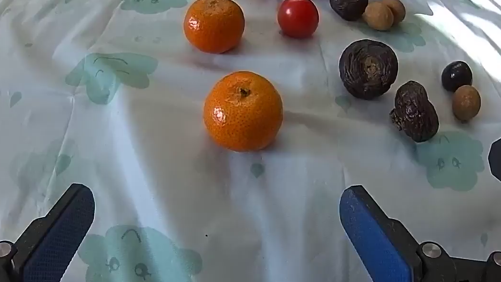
[request] If I want a cropped picture showing the orange at (242, 114) without the dark wrinkled fruit at (367, 63), should I cut from the right or left side?
[A] left [B] right
[reply] B
[request] Sweeping the orange at (242, 114) away from the dark wrinkled fruit at (367, 63) means moving it which way in the image, left or right?
[A] right [B] left
[reply] B
[request] Moving your eyes downward from the top of the picture, which do you hit first: the red tomato at (298, 13) or the dark wrinkled fruit at (367, 63)?
[A] the dark wrinkled fruit [B] the red tomato
[reply] B
